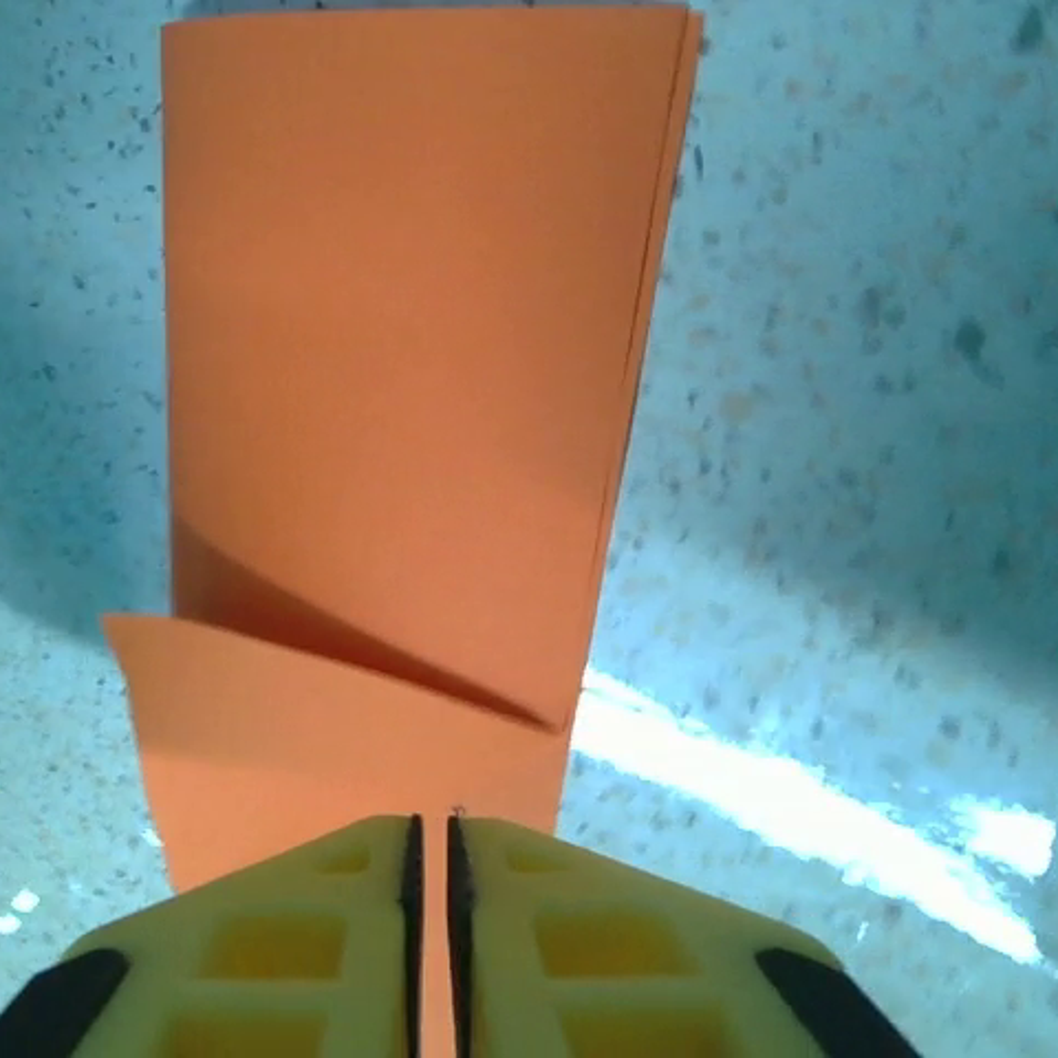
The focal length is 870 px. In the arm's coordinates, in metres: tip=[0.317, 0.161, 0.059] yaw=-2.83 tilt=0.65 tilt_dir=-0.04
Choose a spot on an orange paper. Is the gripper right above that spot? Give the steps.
Orange paper: at (417, 199)
Going straight down, the gripper lands at: (630, 693)
Error right in the image ≈ -0.036 m
Error up in the image ≈ 0.074 m
Image right, in the arm's axes = (cos(yaw), sin(yaw)) = (cos(-2.83), sin(-2.83)) = (-0.952, -0.307)
Image up, in the arm's axes = (-sin(yaw), cos(yaw)) = (0.307, -0.952)
Move = error right × image right + error up × image up = -0.036 × (-0.952, -0.307) + 0.074 × (0.307, -0.952) = (0.057, -0.059) m
New position = tip + move = (0.317, 0.161) + (0.057, -0.059) = (0.374, 0.102) m
Length of the move = √(0.057² + (-0.059)²) = 0.082 m
Lined up (within 0.02 m)? 0.082 ≥ 0.02, so no
